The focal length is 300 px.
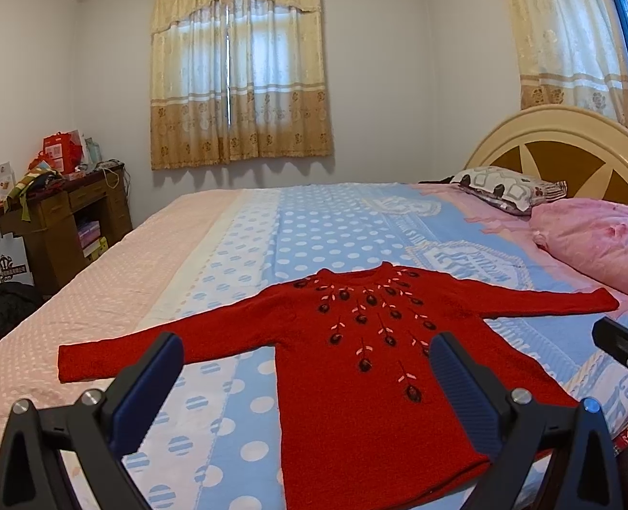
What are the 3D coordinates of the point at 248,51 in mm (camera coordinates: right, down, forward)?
(-429, -1372, 1603)

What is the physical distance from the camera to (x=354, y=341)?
14.88 inches

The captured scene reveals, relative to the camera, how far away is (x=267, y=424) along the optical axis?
10.28 inches

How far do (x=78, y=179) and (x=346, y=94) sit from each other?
1829mm

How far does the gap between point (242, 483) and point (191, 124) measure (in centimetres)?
205.1

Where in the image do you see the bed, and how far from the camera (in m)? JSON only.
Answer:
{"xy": [88, 307], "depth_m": 0.433}

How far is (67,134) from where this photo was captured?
4.400 ft

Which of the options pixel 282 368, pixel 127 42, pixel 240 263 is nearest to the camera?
pixel 282 368

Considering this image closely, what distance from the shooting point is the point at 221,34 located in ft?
5.01

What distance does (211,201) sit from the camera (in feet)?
3.70

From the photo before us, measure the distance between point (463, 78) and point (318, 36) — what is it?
1.00 m

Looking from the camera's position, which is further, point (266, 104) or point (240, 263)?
point (266, 104)

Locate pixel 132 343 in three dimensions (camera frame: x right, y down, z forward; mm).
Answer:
(-266, 132, 360)

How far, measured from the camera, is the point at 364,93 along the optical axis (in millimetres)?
1809

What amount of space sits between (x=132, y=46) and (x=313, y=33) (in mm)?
1345

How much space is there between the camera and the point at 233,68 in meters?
1.64

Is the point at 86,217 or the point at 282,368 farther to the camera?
the point at 86,217

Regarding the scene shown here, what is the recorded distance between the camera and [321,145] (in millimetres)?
1900
